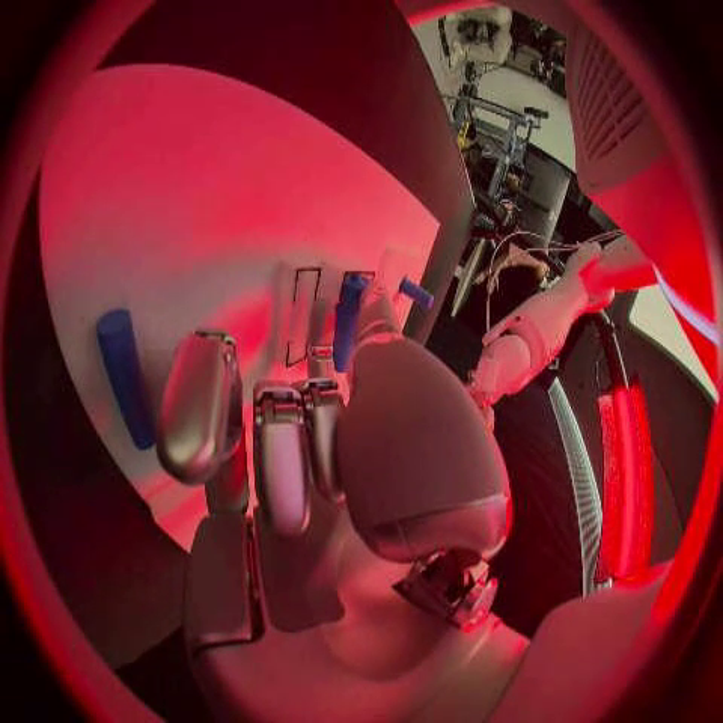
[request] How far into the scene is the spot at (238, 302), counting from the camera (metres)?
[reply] 0.092 m
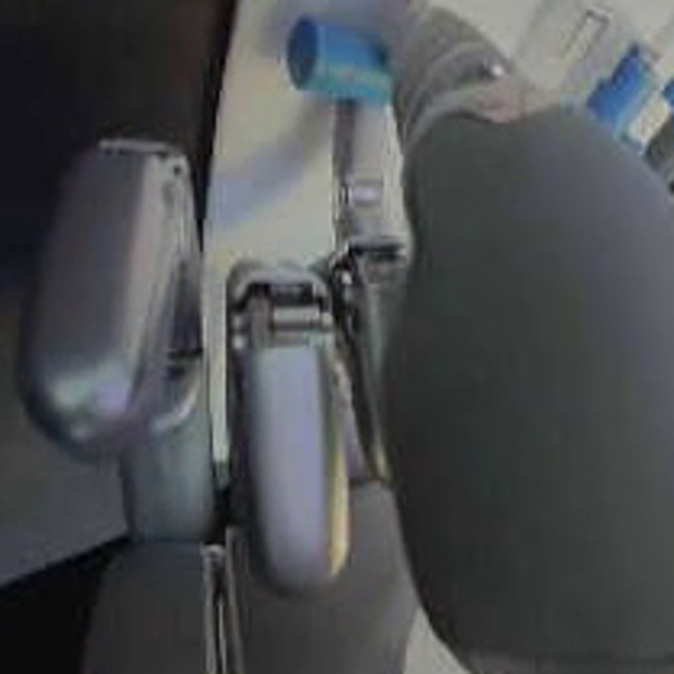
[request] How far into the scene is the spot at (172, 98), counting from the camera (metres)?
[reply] 0.099 m
